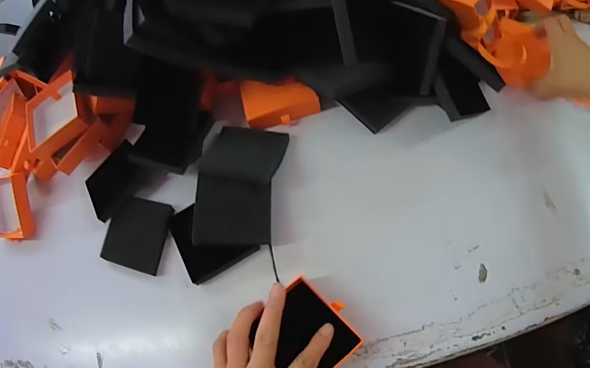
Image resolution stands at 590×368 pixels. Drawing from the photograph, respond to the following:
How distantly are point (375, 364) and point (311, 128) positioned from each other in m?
0.28

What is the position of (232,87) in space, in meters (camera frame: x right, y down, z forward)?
(-0.080, -0.119, 0.467)

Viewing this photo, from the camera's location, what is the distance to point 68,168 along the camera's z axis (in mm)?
454

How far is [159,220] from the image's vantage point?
1.444ft

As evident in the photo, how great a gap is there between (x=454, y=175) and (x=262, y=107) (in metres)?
0.23

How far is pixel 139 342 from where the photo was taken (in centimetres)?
39.6

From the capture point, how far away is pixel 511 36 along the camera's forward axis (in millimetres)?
417

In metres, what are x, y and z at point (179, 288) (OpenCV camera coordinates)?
(-0.132, 0.115, 0.411)

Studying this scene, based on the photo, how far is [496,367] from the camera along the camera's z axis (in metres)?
0.42

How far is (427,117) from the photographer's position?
438 millimetres

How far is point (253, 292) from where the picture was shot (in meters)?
0.40

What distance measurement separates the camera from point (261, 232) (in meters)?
0.41

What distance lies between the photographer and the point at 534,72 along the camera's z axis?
41.4 cm

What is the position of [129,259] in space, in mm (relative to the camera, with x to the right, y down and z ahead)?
(-201, 87, 427)

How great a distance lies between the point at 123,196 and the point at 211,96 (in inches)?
6.58
